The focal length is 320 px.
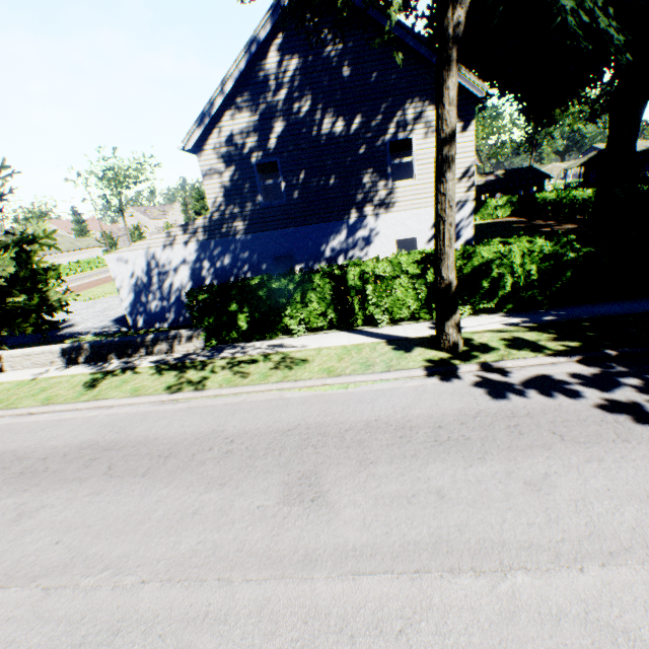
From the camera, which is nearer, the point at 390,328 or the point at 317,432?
the point at 317,432

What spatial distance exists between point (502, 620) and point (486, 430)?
2.92 metres

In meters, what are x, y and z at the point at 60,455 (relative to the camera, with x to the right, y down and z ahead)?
(-5.51, 2.74, 6.77)

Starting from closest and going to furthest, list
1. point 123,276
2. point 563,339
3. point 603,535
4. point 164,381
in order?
point 603,535, point 563,339, point 164,381, point 123,276

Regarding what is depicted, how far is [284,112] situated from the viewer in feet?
38.2

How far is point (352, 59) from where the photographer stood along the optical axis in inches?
433

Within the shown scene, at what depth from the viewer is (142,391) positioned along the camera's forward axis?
345 inches

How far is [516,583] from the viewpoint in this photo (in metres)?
3.46

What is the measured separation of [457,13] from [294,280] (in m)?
7.31

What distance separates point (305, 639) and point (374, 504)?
1.73m

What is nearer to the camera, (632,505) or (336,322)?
(632,505)

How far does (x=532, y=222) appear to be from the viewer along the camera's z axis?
3083 cm

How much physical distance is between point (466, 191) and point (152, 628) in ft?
46.0

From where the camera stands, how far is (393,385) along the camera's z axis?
7.49 meters

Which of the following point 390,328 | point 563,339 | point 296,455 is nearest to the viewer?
point 296,455

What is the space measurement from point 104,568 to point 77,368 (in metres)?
9.04

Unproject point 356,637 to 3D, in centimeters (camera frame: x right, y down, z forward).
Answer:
(32, 311, 323)

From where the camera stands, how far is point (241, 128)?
11.9 metres

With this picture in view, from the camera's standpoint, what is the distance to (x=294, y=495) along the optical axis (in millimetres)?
4957

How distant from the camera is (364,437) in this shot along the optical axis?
19.6ft

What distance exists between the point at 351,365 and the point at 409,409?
225 cm

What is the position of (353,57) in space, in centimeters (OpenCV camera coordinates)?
(98, -905, 1099)

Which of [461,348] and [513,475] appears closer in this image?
[513,475]
